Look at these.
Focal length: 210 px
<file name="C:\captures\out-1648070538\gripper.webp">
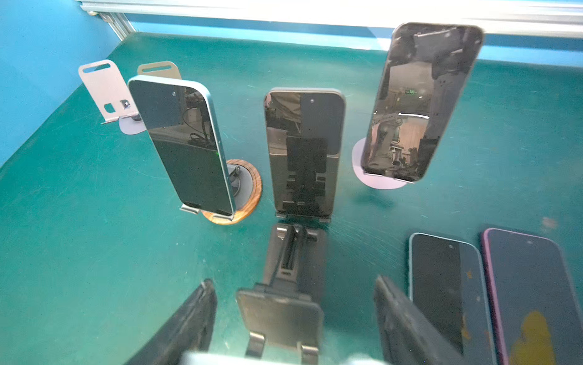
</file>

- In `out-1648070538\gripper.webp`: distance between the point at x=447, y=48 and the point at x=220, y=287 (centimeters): 32
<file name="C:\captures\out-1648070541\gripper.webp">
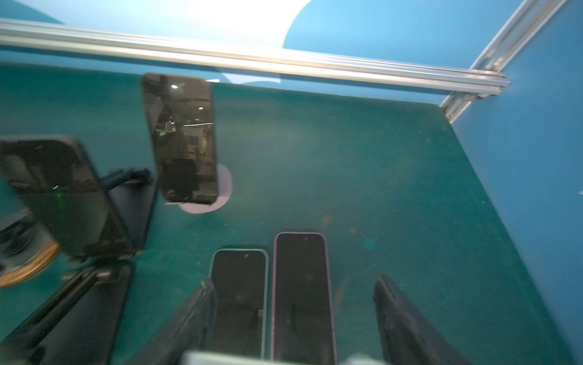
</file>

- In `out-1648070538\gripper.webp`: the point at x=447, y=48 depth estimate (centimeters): 18
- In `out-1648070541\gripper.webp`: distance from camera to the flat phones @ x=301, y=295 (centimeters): 27
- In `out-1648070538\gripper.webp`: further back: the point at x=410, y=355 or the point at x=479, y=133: point at x=479, y=133
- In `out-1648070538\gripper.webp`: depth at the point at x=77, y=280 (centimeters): 27
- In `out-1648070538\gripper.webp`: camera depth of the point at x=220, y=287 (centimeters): 26
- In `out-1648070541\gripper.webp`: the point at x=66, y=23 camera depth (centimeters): 38
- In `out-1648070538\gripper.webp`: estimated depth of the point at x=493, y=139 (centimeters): 31
